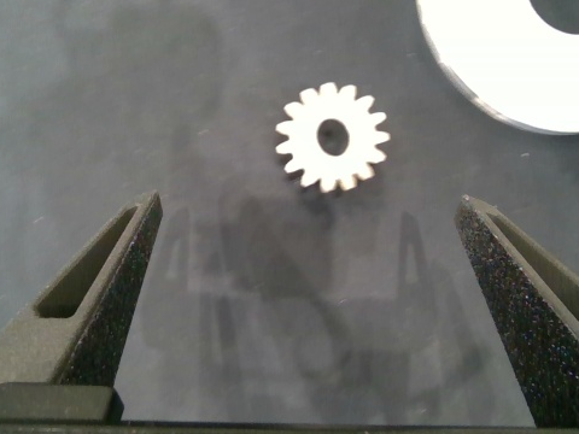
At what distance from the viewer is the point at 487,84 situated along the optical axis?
18.1cm

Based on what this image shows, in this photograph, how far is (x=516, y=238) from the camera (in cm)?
10.6

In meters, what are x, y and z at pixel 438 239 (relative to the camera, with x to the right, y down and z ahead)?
(0.069, 0.010, 0.184)

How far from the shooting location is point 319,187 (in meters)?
0.18

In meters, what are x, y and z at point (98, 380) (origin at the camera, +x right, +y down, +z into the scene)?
(-0.040, 0.034, 0.080)

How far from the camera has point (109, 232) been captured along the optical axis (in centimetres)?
9.9

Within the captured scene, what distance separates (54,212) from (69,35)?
0.08m

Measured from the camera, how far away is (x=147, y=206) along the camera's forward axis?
0.11 meters

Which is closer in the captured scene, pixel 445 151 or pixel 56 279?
pixel 56 279

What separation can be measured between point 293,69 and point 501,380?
17.5 cm

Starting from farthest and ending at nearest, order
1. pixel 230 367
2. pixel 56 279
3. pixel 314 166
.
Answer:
pixel 230 367
pixel 314 166
pixel 56 279

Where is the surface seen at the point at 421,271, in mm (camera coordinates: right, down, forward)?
(61, 25, 183)

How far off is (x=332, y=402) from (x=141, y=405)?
85 millimetres

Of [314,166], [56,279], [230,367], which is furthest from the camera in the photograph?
[230,367]

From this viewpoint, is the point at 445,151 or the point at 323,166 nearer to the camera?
the point at 323,166

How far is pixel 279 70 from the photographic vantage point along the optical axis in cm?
17.7

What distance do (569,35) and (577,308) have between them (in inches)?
6.31

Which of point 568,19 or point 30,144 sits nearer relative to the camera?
point 30,144

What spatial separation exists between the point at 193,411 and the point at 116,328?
102 millimetres

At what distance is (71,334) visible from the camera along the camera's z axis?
71mm

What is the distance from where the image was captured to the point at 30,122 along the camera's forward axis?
0.541 feet

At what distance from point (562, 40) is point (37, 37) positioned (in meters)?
0.24

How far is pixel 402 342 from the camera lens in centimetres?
18.2
